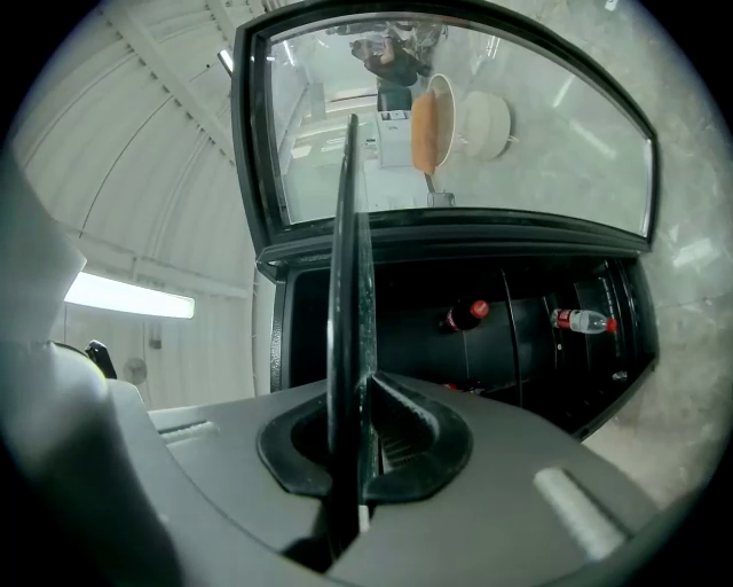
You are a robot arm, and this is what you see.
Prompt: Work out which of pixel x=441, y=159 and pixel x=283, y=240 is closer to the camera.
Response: pixel x=283, y=240

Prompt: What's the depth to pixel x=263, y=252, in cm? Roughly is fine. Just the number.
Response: 20

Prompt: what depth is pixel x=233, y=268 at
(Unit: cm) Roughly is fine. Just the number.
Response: 202

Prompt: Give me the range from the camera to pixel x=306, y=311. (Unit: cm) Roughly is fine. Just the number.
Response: 26

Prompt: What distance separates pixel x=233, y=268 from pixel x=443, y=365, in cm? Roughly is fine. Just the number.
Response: 267

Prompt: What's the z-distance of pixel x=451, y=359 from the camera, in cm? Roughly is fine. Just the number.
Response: 43

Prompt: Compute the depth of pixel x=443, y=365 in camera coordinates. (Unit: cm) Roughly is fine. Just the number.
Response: 42

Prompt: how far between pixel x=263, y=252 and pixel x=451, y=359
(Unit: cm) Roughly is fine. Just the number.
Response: 48

